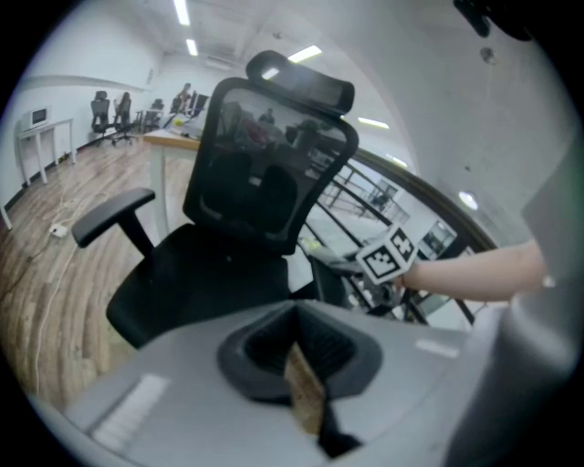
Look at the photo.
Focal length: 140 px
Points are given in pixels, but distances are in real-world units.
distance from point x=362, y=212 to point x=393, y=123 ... 2.948 m
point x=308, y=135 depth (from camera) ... 0.384 m
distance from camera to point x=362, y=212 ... 2.959 m
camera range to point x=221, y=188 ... 0.419 m
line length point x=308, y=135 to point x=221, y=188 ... 0.336 m
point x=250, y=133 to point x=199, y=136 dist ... 0.218 m
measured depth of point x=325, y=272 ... 0.344 m
